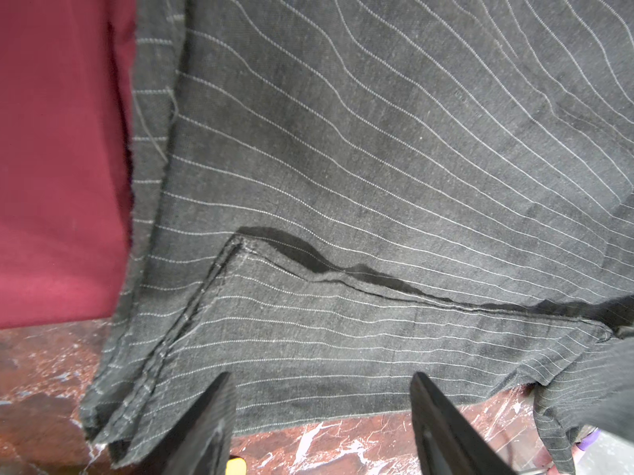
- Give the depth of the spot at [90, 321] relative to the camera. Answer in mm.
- Roughly 129 mm.
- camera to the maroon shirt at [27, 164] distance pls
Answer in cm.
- Roughly 7.9 cm.
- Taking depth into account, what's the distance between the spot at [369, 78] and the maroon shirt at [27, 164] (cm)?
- Roughly 11.4 cm.
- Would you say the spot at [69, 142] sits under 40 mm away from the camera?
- No.
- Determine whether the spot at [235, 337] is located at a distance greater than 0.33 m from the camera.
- No.
